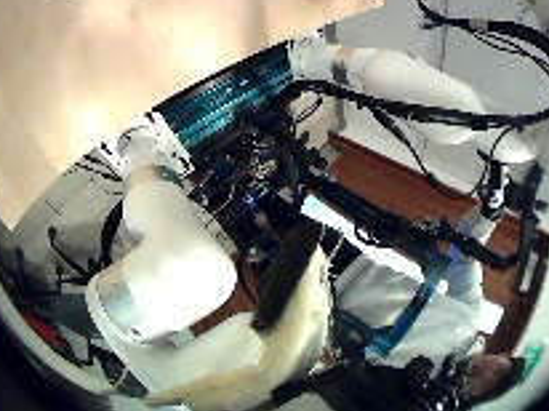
Seen from the camera, pixel column 289, row 22 lies at a depth of 29.6 centimetres.
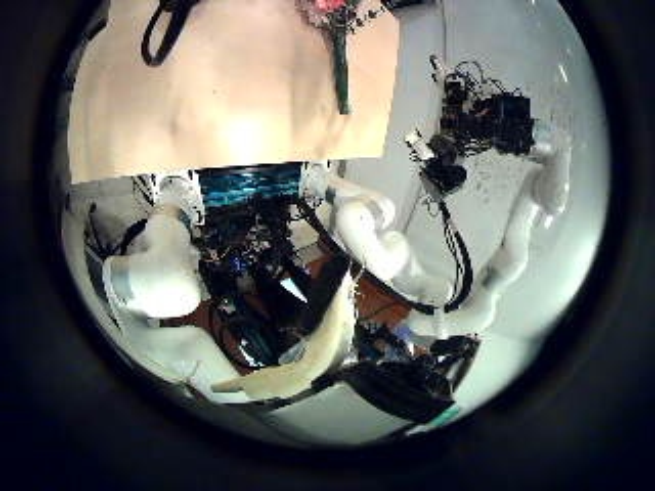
Seen from the camera, pixel column 445, row 140 lies at a depth of 23.2 centimetres.
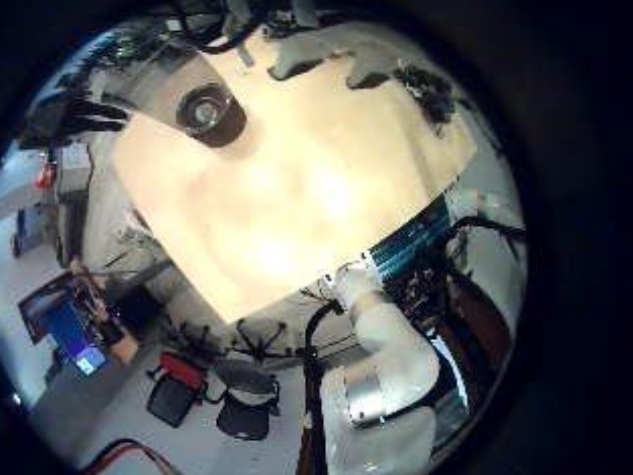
Seen from the camera, pixel column 183, row 352 lies at a depth of 101.8 centimetres.
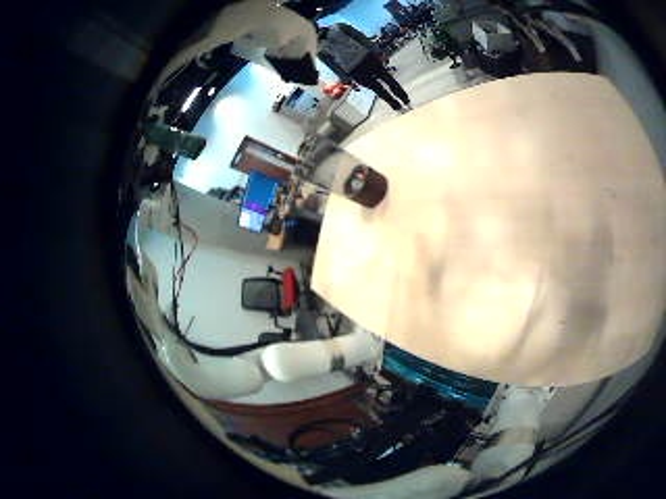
Seen from the camera, pixel column 377, row 350 lies at a depth of 37.1 centimetres.
